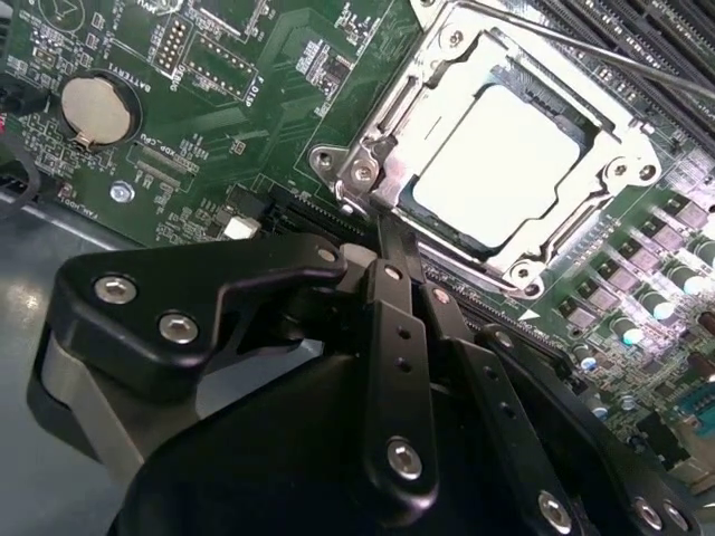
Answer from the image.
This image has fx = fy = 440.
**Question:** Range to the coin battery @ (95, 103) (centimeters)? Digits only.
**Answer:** 13.3

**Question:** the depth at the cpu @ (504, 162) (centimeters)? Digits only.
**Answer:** 14.1

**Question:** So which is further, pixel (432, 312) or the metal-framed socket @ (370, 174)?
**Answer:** metal-framed socket @ (370, 174)

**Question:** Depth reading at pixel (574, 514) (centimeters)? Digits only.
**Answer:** 6.7

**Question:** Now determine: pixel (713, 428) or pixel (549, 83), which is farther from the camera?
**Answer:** pixel (713, 428)

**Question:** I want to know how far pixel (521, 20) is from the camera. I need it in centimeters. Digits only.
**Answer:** 12.6

